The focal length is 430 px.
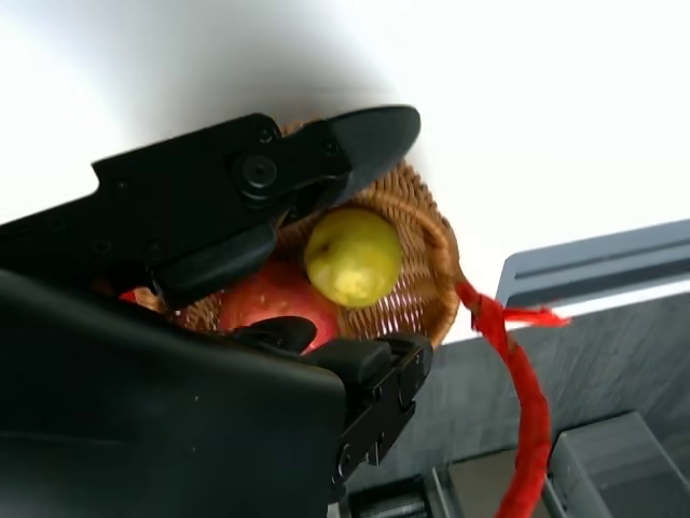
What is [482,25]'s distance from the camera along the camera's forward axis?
0.234 m

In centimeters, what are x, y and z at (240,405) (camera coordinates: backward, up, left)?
(-6.6, -2.2, 1.7)

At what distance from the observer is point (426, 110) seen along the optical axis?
269mm

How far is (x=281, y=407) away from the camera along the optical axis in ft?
0.235

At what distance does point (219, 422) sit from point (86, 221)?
0.124ft

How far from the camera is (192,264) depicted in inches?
2.94

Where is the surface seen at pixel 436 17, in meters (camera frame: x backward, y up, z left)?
(-0.226, 0.131, -0.047)

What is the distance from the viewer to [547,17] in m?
0.240

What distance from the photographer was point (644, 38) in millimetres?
261

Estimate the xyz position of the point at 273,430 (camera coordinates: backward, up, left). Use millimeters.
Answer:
(-70, -28, 12)

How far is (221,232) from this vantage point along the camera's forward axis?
76 mm

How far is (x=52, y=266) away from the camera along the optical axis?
0.064 m

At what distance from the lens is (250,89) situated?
0.777 feet
